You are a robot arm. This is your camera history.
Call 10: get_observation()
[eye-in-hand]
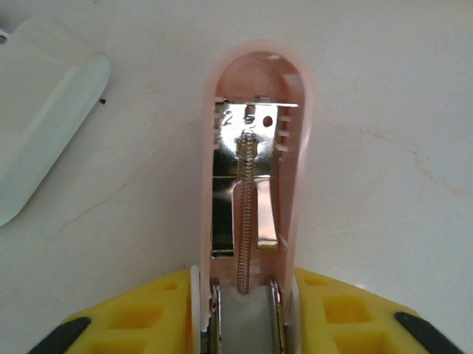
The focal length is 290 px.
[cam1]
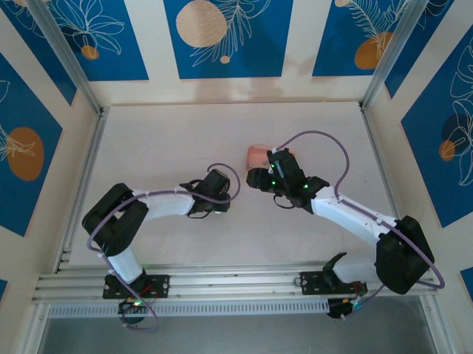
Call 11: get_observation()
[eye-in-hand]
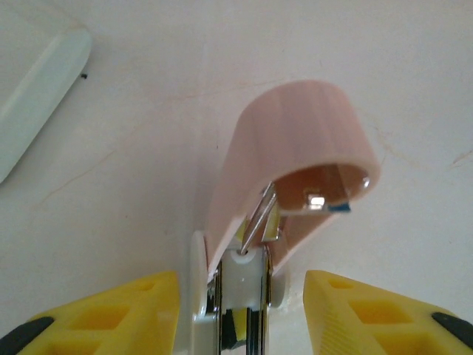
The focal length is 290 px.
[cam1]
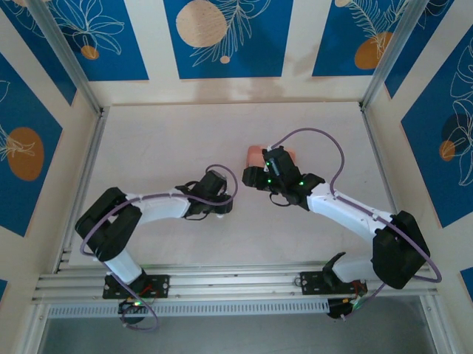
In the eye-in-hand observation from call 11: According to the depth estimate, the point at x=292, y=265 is 114 mm from the camera.
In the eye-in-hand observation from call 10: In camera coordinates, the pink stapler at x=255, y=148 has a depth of 72 mm.
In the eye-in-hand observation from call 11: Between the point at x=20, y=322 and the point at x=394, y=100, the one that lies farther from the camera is the point at x=394, y=100.
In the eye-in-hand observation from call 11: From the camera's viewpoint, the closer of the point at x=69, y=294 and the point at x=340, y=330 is the point at x=340, y=330.
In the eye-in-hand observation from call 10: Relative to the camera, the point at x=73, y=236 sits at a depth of 89 mm.
